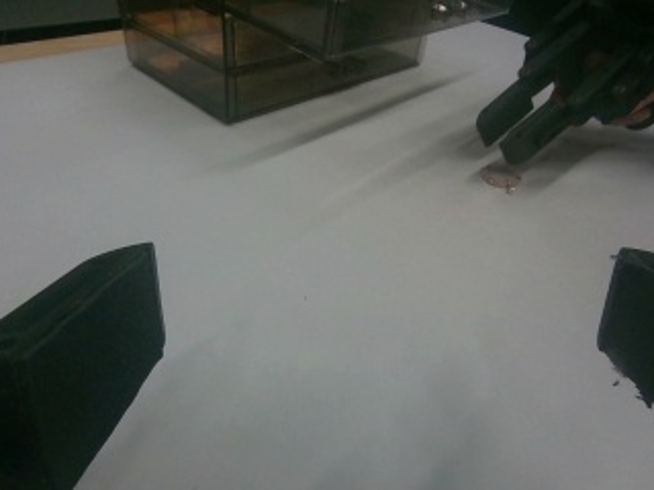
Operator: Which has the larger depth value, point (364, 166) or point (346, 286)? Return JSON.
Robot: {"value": "point (364, 166)"}
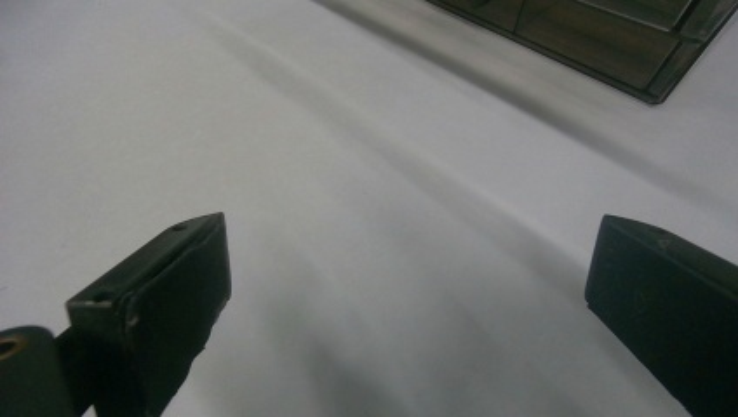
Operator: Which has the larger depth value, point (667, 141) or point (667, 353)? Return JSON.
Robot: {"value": "point (667, 141)"}
